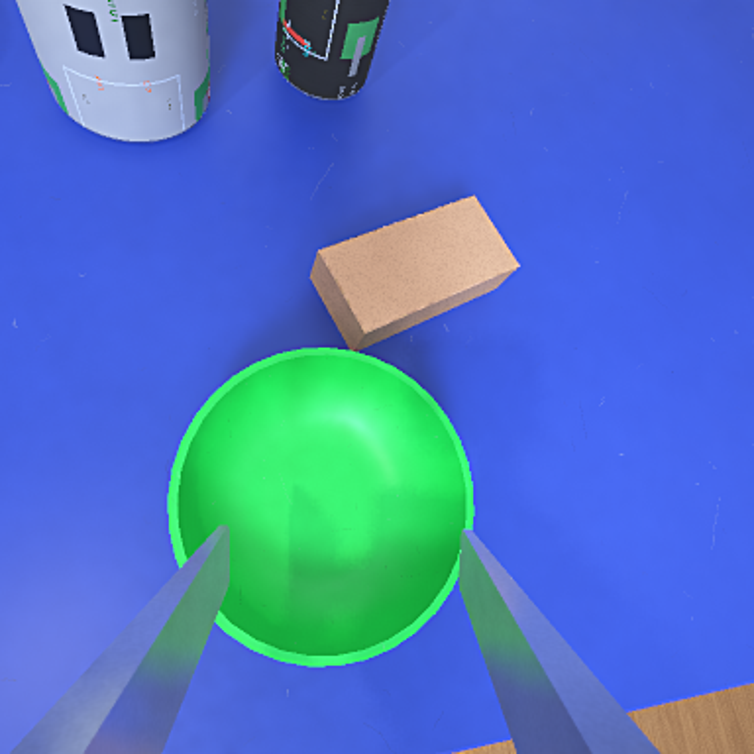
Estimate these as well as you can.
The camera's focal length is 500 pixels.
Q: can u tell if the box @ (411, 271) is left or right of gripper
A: That's right.
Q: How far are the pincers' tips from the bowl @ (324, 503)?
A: Roughly 7.4 centimeters.
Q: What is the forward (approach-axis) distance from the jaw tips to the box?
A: 10.5 centimeters.
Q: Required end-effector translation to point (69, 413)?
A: 11.0 centimeters left, 2.4 centimeters up and 6.9 centimeters forward in the hand's frame.
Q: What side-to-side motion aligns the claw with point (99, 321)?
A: 10.5 centimeters left.
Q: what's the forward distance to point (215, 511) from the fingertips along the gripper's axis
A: Approximately 5.4 centimeters.
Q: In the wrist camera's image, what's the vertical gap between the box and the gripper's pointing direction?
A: Jog 8.2 centimeters up.
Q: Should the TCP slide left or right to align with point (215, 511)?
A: Left, judging by the image.
